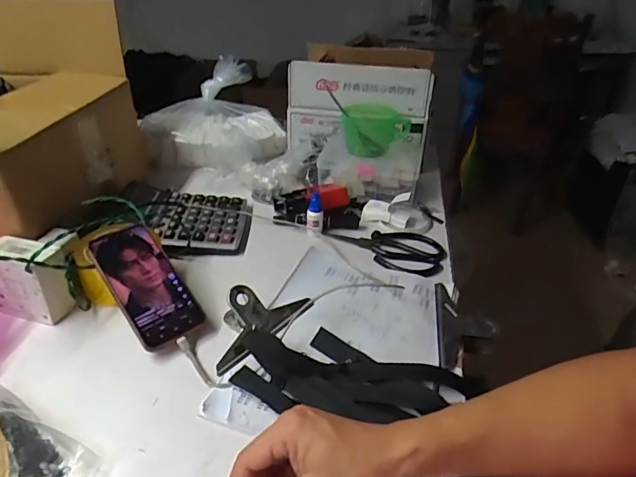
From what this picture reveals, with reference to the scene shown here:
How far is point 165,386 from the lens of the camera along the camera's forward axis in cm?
47.9

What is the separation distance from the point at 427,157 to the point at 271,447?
2.918 ft

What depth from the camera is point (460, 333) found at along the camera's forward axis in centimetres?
55.8

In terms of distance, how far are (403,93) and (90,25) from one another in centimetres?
53.8

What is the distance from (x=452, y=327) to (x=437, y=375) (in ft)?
0.291

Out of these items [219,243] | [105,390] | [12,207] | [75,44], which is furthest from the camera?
[75,44]

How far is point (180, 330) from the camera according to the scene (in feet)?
1.740

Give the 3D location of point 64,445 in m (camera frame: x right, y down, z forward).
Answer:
(-0.229, 0.187, 0.422)

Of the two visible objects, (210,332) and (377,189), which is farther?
(377,189)

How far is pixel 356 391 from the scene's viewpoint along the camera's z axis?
467 mm

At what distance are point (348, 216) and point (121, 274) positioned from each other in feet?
1.256

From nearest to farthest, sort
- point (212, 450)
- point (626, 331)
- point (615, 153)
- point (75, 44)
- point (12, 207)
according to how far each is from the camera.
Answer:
1. point (212, 450)
2. point (12, 207)
3. point (75, 44)
4. point (626, 331)
5. point (615, 153)

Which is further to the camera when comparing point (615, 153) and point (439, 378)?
point (615, 153)

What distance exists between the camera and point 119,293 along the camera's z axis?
0.537m

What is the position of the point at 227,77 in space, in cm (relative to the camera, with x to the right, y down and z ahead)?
(-18.4, -33.0, 95.3)

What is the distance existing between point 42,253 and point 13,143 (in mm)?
162

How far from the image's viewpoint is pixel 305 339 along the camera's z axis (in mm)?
541

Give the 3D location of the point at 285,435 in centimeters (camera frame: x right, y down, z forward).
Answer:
(-2.4, 14.6, 34.5)

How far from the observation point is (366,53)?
1.011 m

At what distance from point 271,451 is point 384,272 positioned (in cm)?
34.7

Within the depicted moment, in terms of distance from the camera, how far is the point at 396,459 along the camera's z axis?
33.4 cm

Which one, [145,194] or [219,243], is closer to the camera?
[219,243]

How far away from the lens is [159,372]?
49.4 cm
